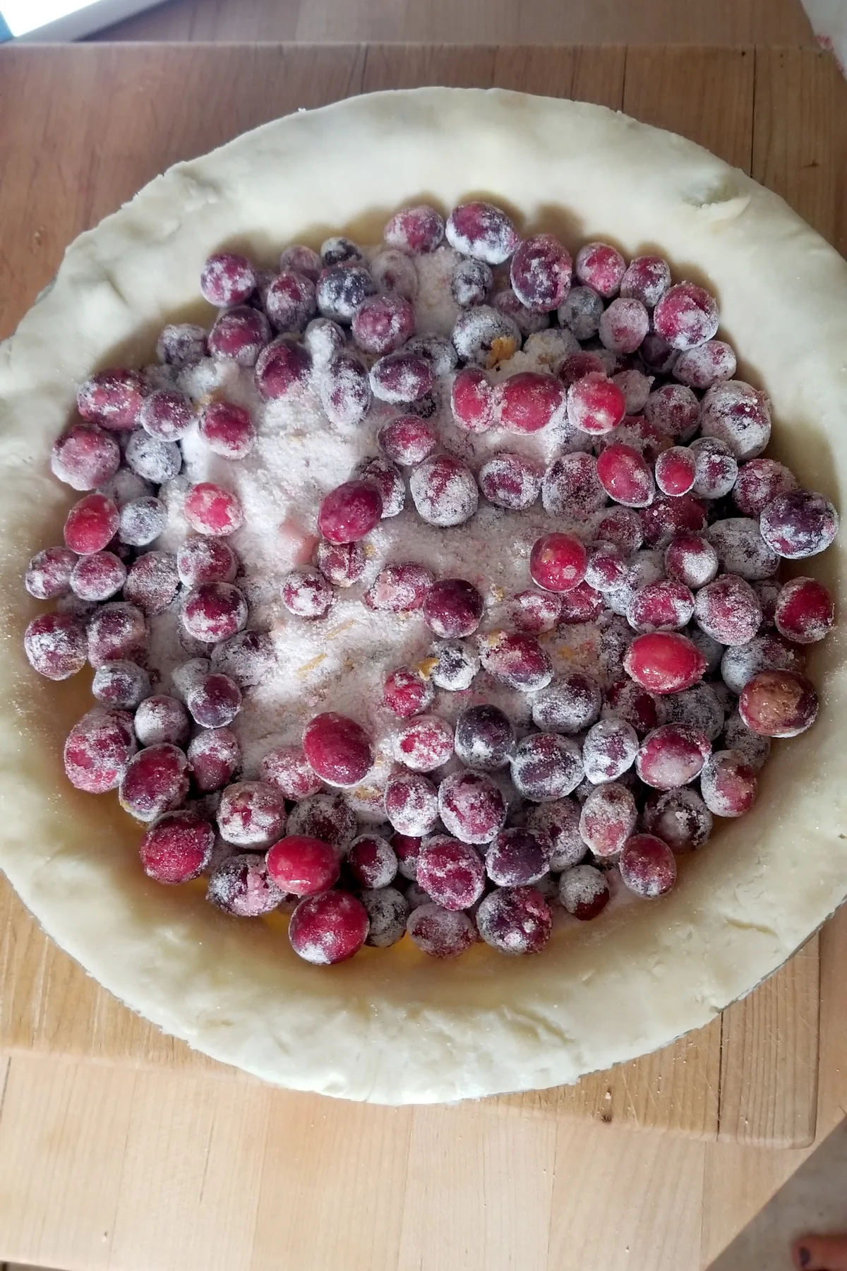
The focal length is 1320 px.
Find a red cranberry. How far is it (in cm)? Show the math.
Position in the image: (664, 662)
Edge pixels: (624, 659), (705, 666)
Size in the image = sqrt((705 - 624)^2 + (666 - 659)^2) = 81 px
True size: about 2.0 cm
Distance from the camera = focal length * true size / size in the image = 1320 * 2.0 / 81 = 32.6 cm
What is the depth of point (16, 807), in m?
0.333
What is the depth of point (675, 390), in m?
0.352
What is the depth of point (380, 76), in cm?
42.3
